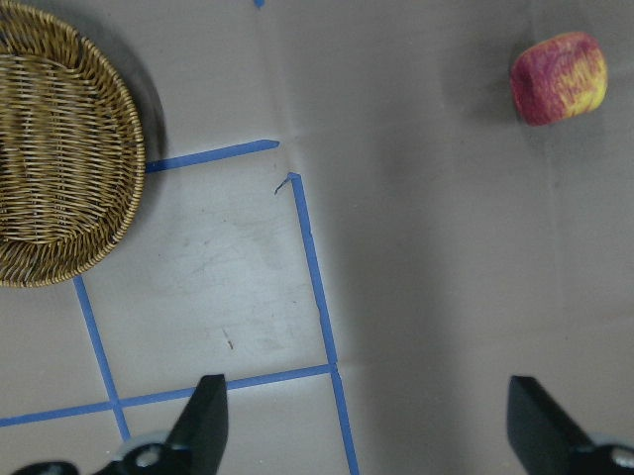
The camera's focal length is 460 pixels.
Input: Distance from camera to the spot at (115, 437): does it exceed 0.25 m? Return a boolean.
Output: True
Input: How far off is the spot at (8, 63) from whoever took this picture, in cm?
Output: 41.9 cm
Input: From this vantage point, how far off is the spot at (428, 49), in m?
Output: 0.416 m
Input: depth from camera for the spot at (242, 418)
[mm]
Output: 499 mm
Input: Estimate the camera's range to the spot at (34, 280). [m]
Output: 0.435 m
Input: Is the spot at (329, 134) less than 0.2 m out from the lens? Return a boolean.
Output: False
